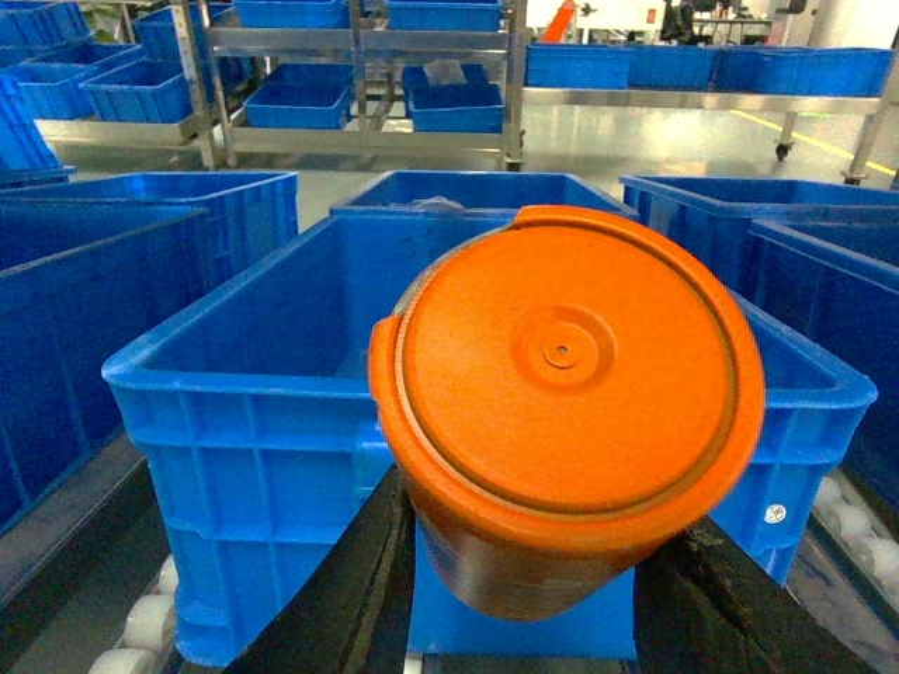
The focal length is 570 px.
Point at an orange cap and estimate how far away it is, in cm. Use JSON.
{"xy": [569, 382], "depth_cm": 6.3}
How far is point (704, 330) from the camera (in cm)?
6.5
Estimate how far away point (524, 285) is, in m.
0.067
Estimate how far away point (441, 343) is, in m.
0.064
